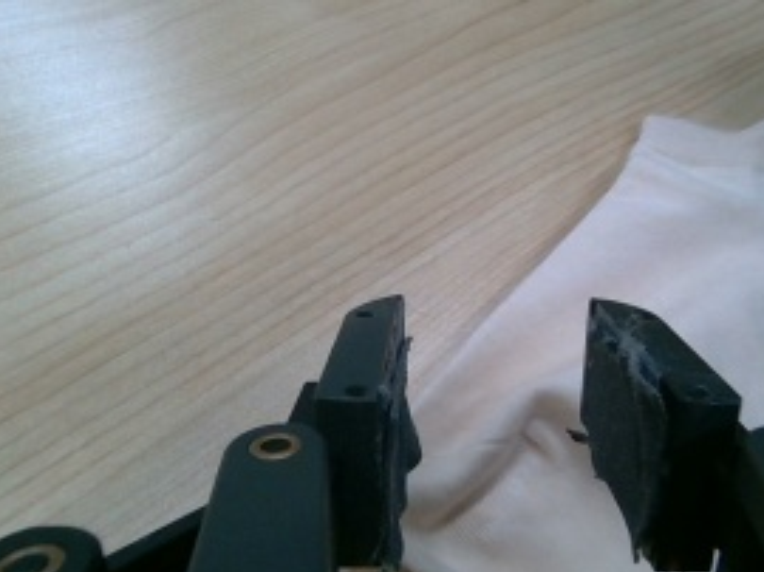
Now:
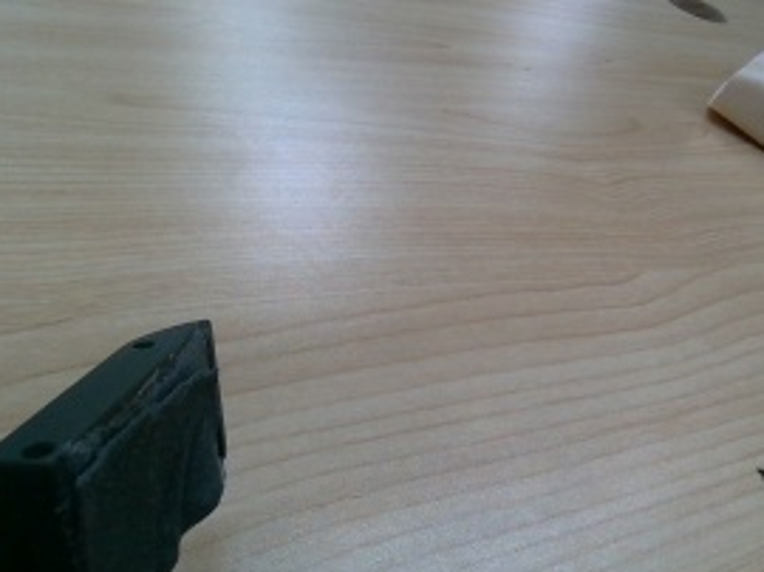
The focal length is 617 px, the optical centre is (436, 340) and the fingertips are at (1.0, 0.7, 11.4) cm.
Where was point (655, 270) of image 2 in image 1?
[194, 123]
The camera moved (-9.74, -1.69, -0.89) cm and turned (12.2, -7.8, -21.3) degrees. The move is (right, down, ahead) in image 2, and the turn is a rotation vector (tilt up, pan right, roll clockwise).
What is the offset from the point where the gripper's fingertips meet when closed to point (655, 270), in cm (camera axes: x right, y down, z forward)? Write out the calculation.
Match in image 1: (194, 123)
Lens distortion: small
Corrected for the turn = (194, 123) rotated by (-12.2, 7.8, 21.3) degrees = (359, 214)
Disparity in x = 359 − 655 = -296 px
Pixels from centre = 359 − 436 = -77 px
Depth = (focal length × move right − pixels from centre × move ahead) / disparity = (617 × (-9.74) − (-77) × (-0.89)) / (-296) = (-6009.58 − 68.53) / (-296) = -6078.11 / (-296) = 20.5 cm
Right of the camera = (x − centre x) × depth / focal length = (655 − 436) × 20.5 / 617 = 7.3 cm
Down from the camera = (y − centre y) × depth / focal length = (270 − 340) × 20.5 / 617 = -2.3 cm
Offset = (right, down, depth) − fingertips = (7.3, -2.3, 20.5) − (1.0, 0.7, 11.4) = (6.3, -3.0, 9.1) cm
Between the fingers? no
